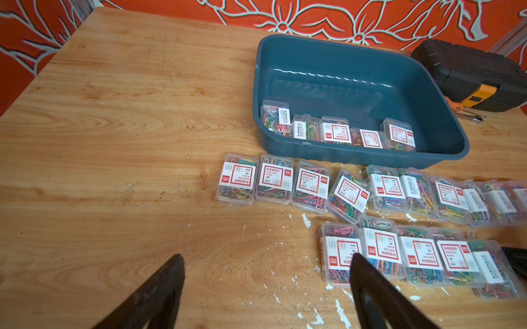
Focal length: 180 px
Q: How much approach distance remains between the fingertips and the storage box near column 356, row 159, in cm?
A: The axial distance from the jaws to the storage box near column 356, row 159 is 19 centimeters.
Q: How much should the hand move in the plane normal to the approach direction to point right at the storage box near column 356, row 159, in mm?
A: To center the storage box near column 356, row 159 on the tool axis, the gripper moves 140 millimeters to the right and 43 millimeters down.
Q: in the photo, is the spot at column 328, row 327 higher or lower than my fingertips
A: The spot at column 328, row 327 is lower in the photo.
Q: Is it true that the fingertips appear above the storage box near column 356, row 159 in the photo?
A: No.
